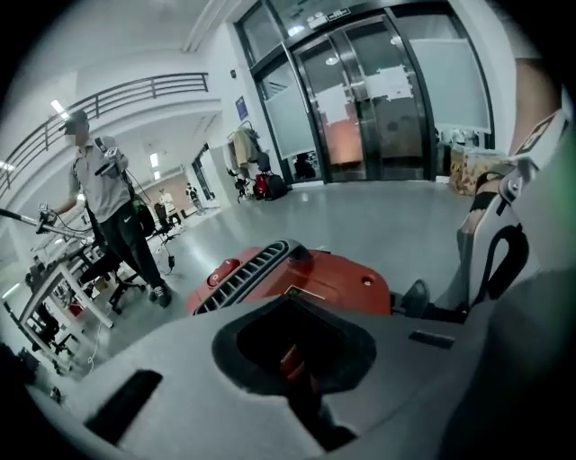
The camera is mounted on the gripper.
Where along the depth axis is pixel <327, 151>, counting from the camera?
About 215.1 centimetres.

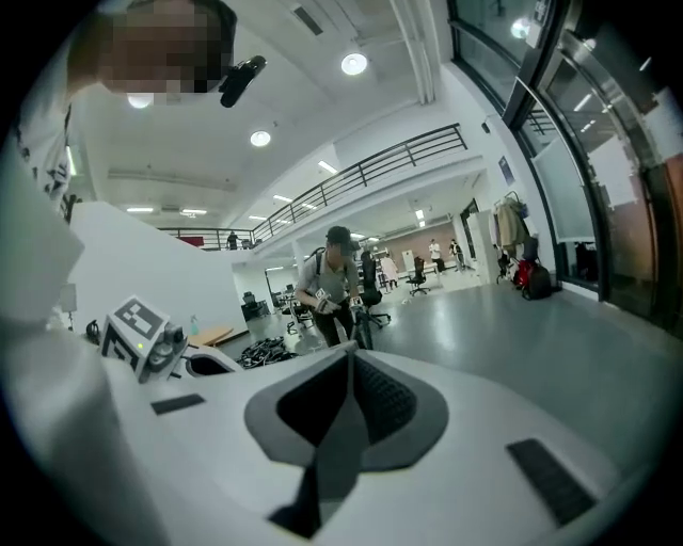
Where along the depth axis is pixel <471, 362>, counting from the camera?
About 111.8 centimetres.

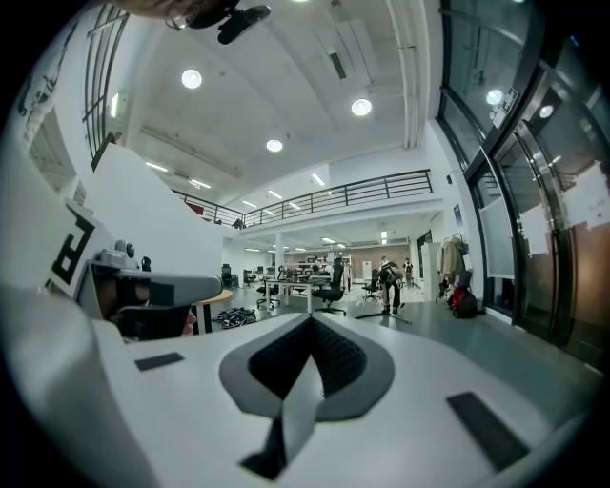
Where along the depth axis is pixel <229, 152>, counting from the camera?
About 532.0 centimetres.

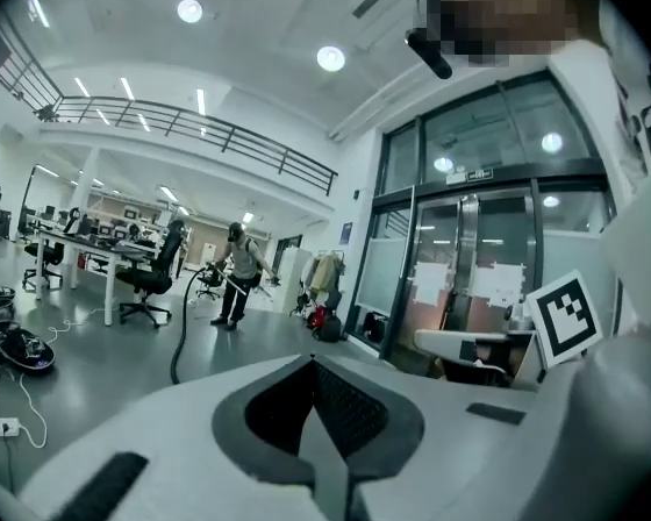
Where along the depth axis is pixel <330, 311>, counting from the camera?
About 309.2 centimetres.

